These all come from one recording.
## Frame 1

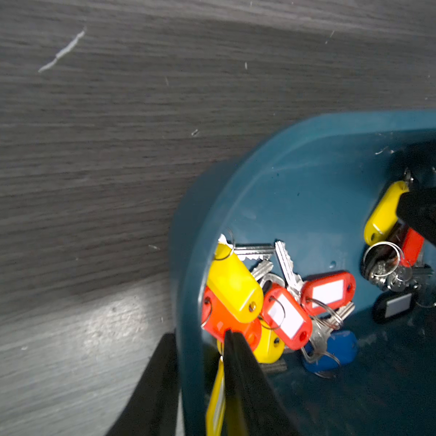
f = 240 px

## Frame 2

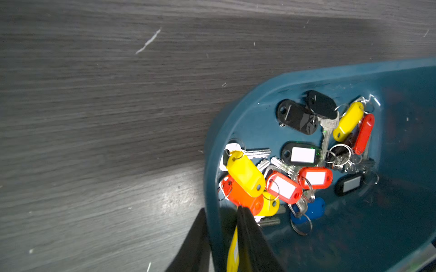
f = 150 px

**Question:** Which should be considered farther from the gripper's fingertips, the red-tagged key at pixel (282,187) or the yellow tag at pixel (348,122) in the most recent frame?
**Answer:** yellow tag

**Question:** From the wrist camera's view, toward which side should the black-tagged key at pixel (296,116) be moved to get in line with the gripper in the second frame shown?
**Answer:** left

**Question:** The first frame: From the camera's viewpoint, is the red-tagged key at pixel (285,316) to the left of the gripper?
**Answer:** no

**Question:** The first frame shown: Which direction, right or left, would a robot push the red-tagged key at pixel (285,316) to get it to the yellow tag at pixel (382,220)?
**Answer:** right

